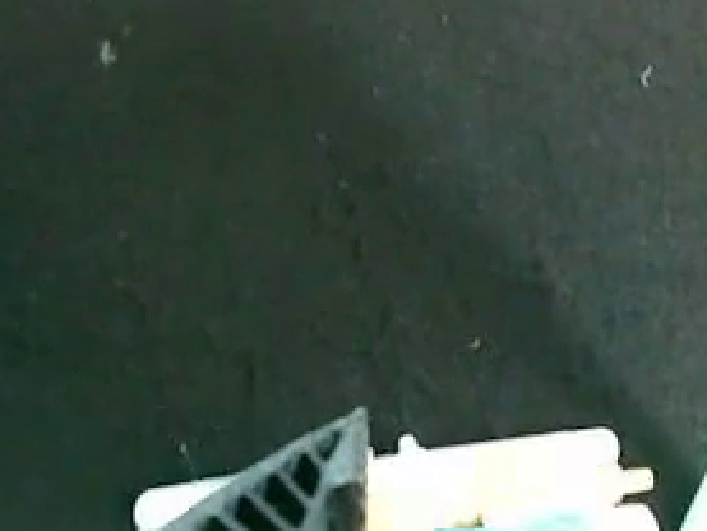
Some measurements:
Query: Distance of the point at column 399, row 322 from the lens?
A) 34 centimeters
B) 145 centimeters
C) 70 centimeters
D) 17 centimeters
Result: A)
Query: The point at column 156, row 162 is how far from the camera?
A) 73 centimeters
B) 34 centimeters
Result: B)
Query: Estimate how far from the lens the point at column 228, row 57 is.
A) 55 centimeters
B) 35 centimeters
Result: B)
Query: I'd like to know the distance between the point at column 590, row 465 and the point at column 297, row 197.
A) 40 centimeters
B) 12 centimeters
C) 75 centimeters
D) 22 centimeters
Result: B)
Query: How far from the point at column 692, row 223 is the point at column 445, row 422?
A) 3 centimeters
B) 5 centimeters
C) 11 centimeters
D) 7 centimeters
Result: C)
